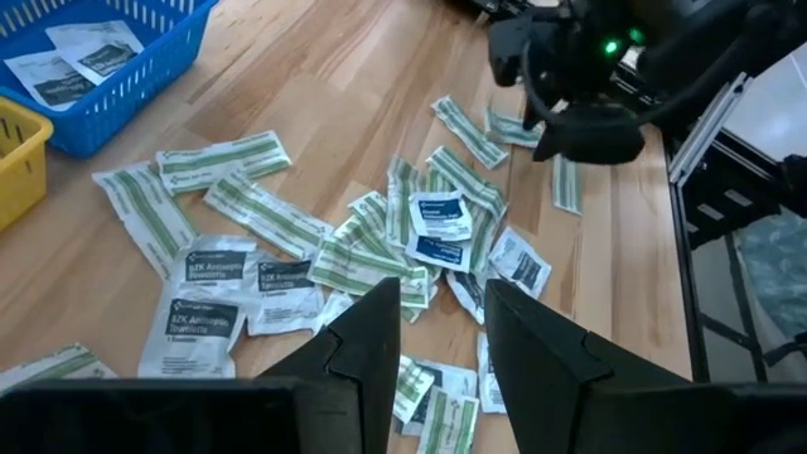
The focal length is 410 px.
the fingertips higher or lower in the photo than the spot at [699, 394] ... higher
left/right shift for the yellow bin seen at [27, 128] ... 204 mm left
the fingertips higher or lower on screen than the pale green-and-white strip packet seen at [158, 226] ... lower
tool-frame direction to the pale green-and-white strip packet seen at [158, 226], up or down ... down
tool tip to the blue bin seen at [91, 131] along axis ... 147 mm
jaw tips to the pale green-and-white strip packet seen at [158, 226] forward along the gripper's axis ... 143 mm
